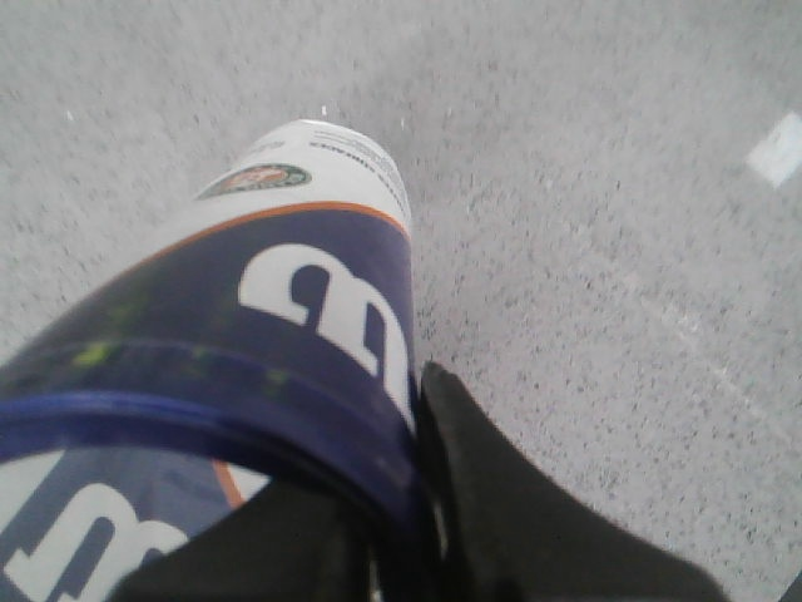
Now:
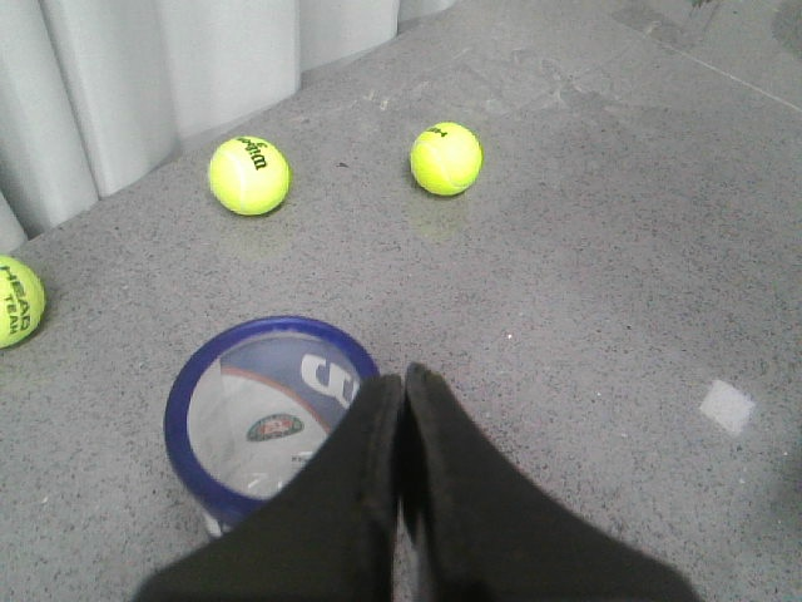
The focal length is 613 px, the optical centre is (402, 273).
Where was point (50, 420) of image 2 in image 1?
[64, 21]
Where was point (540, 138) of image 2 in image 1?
out of view
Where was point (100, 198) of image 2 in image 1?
out of view
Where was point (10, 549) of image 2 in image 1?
[36, 161]
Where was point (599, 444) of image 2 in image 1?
[732, 112]
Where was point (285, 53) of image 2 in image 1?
out of view
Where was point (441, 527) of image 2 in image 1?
on the gripper
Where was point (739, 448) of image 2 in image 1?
out of view
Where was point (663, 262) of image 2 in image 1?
out of view
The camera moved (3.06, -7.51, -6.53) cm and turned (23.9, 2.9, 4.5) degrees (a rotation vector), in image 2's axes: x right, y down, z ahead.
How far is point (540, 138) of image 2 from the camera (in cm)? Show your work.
In image 1: out of view, so can't triangulate
Depth ≈ 66.3 cm
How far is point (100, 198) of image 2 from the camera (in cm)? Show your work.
In image 1: out of view, so can't triangulate
Depth ≈ 54.3 cm
